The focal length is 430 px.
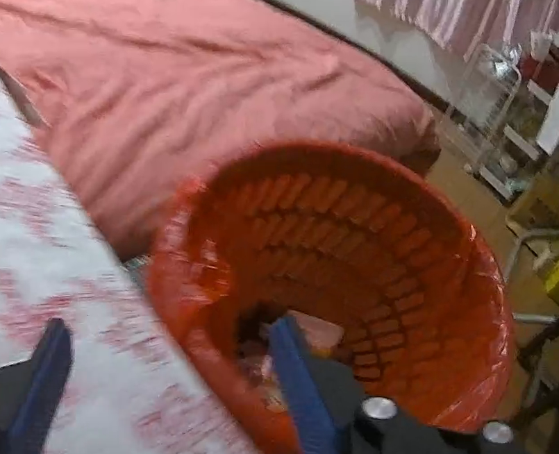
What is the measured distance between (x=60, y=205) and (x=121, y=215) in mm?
362

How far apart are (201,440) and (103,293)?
92 mm

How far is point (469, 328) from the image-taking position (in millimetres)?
311

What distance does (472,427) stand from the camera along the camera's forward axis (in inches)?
8.66

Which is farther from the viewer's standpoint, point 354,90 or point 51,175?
point 354,90

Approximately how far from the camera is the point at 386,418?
79 millimetres

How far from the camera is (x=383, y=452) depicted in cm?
6.9

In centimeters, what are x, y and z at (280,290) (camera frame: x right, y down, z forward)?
(0.2, 7.2, 48.7)

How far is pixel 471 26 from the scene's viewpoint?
190.7 cm

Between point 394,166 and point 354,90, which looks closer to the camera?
point 394,166

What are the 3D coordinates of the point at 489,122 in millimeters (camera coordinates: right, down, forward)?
(1155, -535, 2046)

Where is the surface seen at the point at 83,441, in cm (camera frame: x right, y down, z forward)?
(-8.0, 9.5, 15.4)

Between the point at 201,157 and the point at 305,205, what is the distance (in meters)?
0.335

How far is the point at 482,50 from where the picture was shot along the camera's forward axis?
5.826ft

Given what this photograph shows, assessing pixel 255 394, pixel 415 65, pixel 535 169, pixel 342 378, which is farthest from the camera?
pixel 415 65

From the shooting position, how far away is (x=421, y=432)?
0.075 metres

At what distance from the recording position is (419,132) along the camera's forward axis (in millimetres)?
1117

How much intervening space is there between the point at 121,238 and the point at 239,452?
472 mm

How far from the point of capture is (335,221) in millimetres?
423

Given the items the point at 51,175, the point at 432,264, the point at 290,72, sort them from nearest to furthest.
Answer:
the point at 51,175 < the point at 432,264 < the point at 290,72

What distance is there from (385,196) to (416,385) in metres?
0.171

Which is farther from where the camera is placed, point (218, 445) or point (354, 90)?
point (354, 90)

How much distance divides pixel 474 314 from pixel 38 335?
0.304 m
